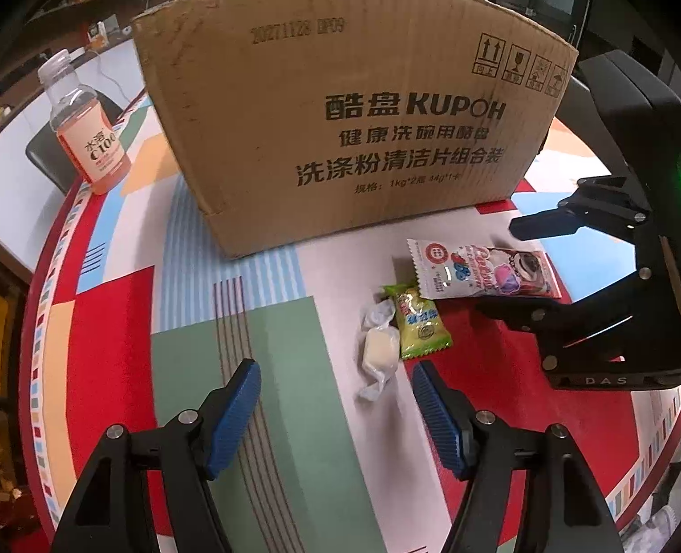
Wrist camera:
Query: What's the distance to the spot at pixel column 362, row 433 from the camera position? Report lengths in inches. A rough figure will do.
Result: 5 inches
Query: Please tell me the depth of the spot at pixel column 368, row 527 as seen from the camera. Report lengths in inches. A rough figure will do.
Result: 4 inches
Query: Distance from the spot at pixel column 256, row 455 to the spot at pixel column 297, row 114? Report lengths in inches. A rough figure will do.
Result: 6 inches
Query: So is the spot at pixel column 366, row 243 further from the camera than 10 inches, would you say? (Y/N)
Result: N
Query: The spot at pixel column 540, row 465 or the spot at pixel column 256, row 455, farther from camera?
Result: the spot at pixel column 256, row 455
Query: Length of the straight line joining the spot at pixel column 362, row 433 and the spot at pixel column 540, row 465? Report lengths in inches. A rough figure will do.
Result: 4 inches
Query: How far is the spot at pixel column 212, row 494 from where the picture was taken? Report lengths in inches. A rough figure will do.
Result: 4 inches
Query: What's the length of the vector from the spot at pixel column 368, row 527 to the spot at pixel column 212, row 494? Report lengths in inches. A rough figure will do.
Result: 3 inches
